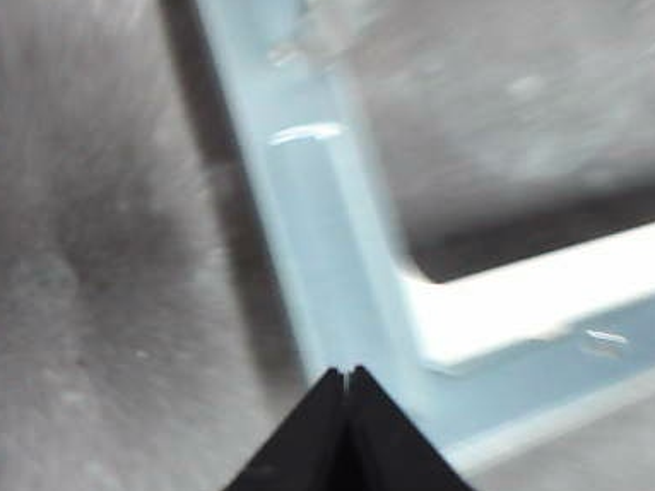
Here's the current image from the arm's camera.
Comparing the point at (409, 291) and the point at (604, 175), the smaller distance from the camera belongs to the point at (409, 291).
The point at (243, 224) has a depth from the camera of 8.8 in.
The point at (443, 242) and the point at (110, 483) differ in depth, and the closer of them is the point at (110, 483).
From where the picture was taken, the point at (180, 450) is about 7.9 in away.
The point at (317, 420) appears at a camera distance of 4.0 in.
